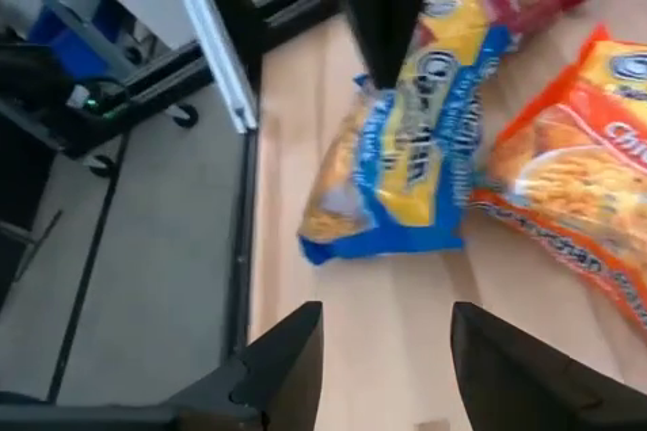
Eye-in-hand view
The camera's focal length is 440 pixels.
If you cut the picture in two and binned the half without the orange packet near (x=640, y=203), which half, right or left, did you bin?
left

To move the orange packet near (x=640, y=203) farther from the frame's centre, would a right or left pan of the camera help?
left

